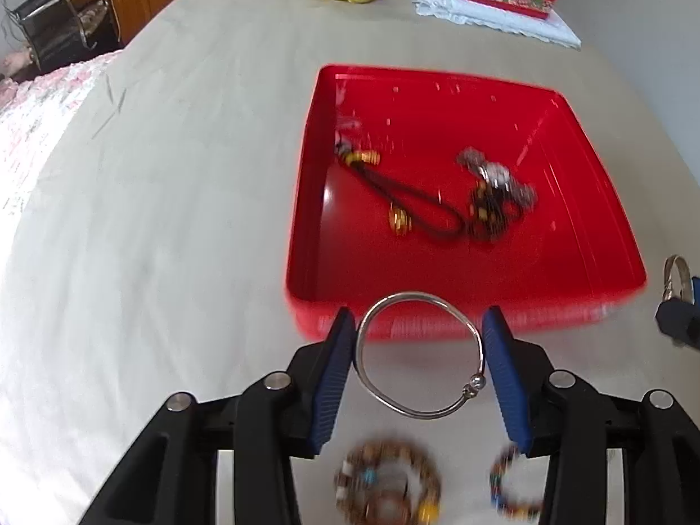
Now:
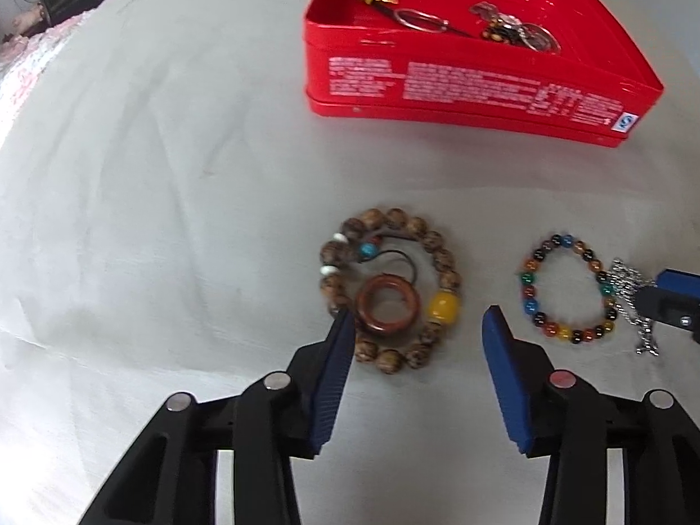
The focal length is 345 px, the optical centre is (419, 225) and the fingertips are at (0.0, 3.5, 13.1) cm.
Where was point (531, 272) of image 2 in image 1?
[499, 474]
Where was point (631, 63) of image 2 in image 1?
[617, 232]
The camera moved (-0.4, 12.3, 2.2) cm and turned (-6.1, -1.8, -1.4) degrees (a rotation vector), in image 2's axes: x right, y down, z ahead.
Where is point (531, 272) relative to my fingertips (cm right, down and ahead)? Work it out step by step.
In image 1: (499, 474)
Lens distortion: too large to triangulate
Estimated depth ≈ 17.6 cm
Right of the camera ≈ 5.9 cm
Down from the camera ≈ 2.5 cm
Offset = (right, down, depth) − fingertips = (5.9, 2.5, 17.6) − (0.0, 3.5, 13.1) = (5.9, -1.0, 4.5) cm
Between the fingers? no
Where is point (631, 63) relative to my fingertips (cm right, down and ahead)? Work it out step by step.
In image 1: (617, 232)
Lens distortion: too large to triangulate
Estimated depth ≈ 22.5 cm
Right of the camera ≈ 17.7 cm
Down from the camera ≈ -13.5 cm
Offset = (right, down, depth) − fingertips = (17.7, -13.5, 22.5) − (0.0, 3.5, 13.1) = (17.7, -17.0, 9.4) cm
Between the fingers? no
